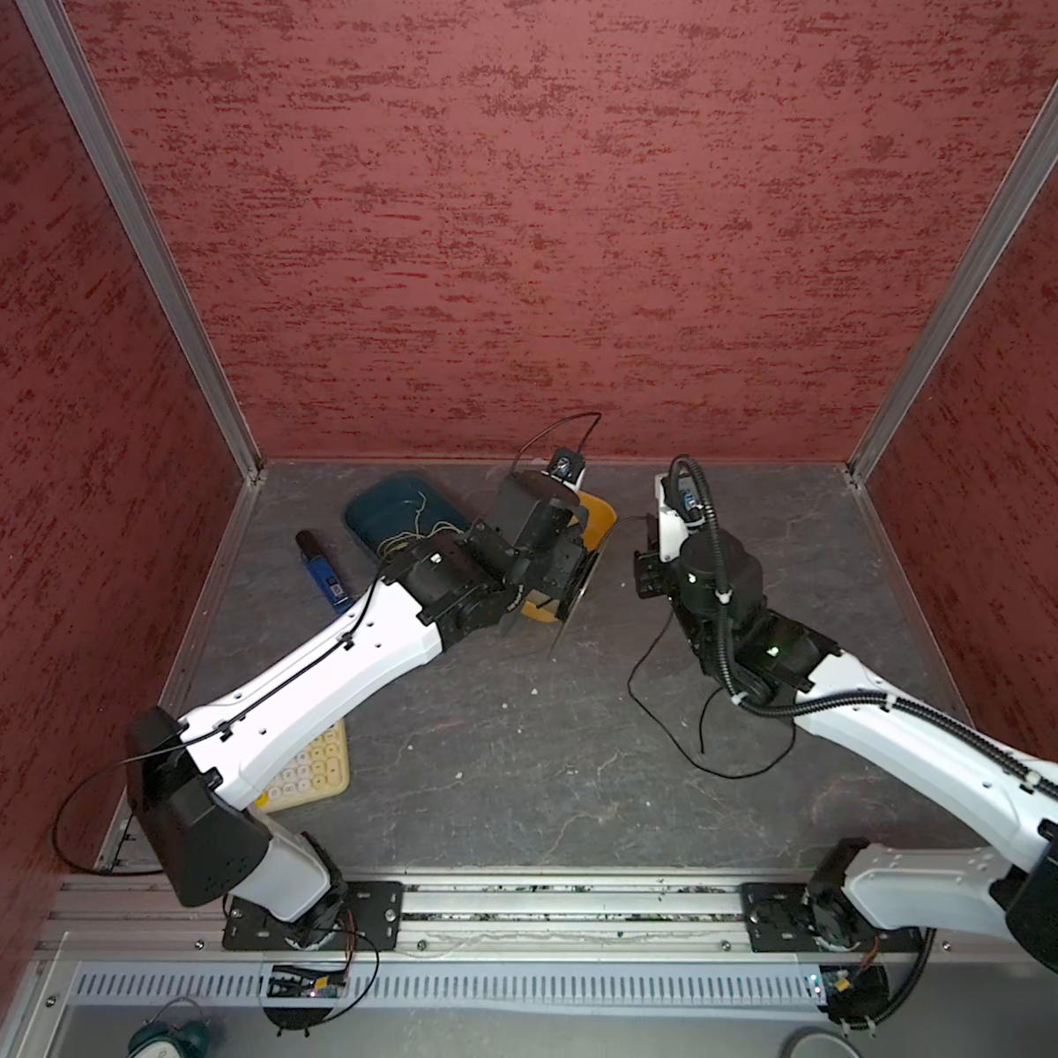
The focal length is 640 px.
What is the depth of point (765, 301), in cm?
98.9
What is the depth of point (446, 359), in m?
1.085
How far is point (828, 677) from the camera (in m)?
0.529
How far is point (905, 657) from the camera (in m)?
0.989
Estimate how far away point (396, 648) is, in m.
0.473
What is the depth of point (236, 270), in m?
0.966
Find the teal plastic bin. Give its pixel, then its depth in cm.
(390, 510), 114.9 cm
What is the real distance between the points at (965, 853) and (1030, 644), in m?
0.443
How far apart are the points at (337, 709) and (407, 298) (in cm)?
71.6
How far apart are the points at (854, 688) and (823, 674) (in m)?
0.026
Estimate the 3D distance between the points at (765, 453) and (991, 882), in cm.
88.1
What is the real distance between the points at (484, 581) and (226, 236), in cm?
75.2
